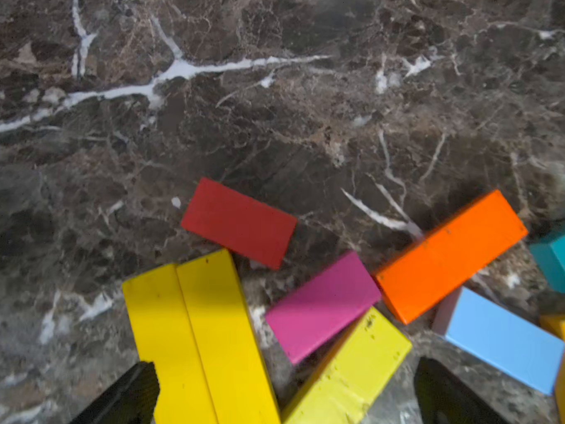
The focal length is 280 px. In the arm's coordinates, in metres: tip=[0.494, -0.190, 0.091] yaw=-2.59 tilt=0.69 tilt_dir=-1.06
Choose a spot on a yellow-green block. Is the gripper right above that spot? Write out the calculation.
Yellow-green block: at (339, 386)
Where the gripper would land: (278, 337)
Gap right in the image ≈ 0.032 m
Gap up in the image ≈ -0.024 m
Image right, in the arm's axes = (cos(yaw), sin(yaw)) = (cos(-2.59), sin(-2.59)) = (-0.852, -0.524)
Image up, in the arm's axes = (-sin(yaw), cos(yaw)) = (0.524, -0.852)
Move = gap right × image right + gap up × image up = 0.032 × (-0.852, -0.524) + (-0.024) × (0.524, -0.852) = (-0.040, 0.004) m
New position = tip + move = (0.494, -0.190) + (-0.040, 0.004) = (0.454, -0.186) m
Length of the move = √((-0.040)² + 0.004²) = 0.040 m
Lined up (within 0.02 m)? 0.040 ≥ 0.02, so no
